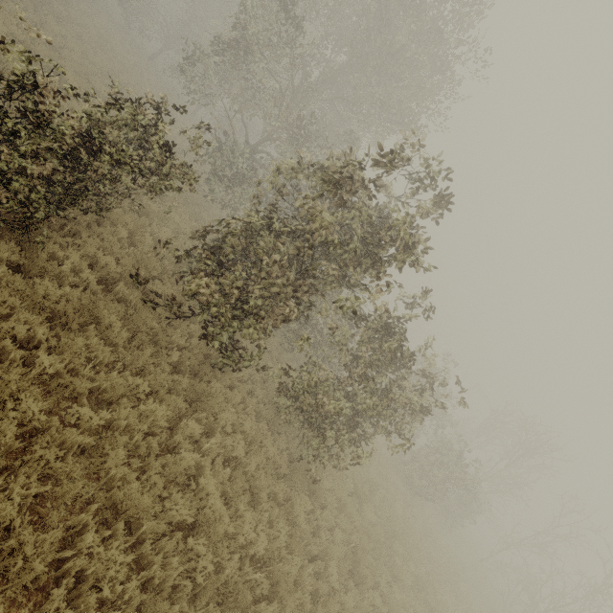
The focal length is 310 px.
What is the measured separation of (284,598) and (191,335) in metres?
6.47

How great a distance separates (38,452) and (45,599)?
1635 millimetres

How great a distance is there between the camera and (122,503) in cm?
481

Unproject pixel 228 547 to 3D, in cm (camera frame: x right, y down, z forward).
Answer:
(-155, 480, 611)

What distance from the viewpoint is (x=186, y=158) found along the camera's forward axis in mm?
19781

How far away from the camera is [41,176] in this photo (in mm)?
4996

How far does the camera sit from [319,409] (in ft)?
25.5

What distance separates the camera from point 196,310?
9992mm

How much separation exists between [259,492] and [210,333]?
4223mm

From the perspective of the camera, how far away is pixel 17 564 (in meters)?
3.16

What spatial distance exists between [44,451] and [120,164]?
4.79m

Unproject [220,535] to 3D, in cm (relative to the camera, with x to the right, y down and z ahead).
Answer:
(-148, 396, 529)

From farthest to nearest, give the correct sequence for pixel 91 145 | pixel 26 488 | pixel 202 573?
pixel 91 145
pixel 202 573
pixel 26 488

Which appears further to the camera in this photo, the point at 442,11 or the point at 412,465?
the point at 412,465

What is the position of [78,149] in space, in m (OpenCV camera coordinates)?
(-3.61, -2.48, 4.85)

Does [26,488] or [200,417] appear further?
[200,417]

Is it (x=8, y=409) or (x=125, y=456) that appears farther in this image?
(x=125, y=456)

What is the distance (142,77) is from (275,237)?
2517cm

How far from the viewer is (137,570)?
455 cm

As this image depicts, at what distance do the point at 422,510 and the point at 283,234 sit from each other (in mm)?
19461

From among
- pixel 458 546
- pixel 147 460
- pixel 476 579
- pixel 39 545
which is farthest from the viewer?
pixel 458 546

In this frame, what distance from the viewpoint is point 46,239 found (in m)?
6.25

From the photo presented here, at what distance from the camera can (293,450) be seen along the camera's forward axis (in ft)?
32.0
